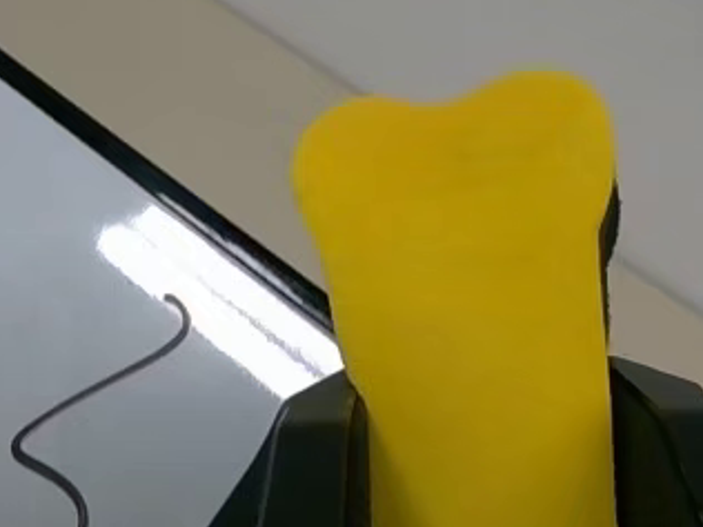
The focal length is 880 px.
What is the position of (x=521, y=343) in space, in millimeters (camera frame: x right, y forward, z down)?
(17, 87, 8)

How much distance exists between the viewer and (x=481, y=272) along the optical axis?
0.09 m

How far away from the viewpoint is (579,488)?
3.37 inches

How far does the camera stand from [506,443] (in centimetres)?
8.7

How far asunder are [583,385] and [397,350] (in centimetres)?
1.9

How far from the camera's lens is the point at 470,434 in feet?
0.28

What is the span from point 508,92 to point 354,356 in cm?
3.4

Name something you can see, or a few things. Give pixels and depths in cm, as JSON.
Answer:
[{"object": "eraser", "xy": [477, 432], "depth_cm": 8.7}]

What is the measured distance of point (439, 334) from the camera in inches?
3.43

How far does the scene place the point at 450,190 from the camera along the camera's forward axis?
0.09 metres

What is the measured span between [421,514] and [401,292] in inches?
0.89

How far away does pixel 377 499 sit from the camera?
88 millimetres

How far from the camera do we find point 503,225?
8.9cm

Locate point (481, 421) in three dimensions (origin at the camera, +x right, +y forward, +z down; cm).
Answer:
(1.3, 8.7, 1.6)

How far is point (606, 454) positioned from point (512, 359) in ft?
0.04
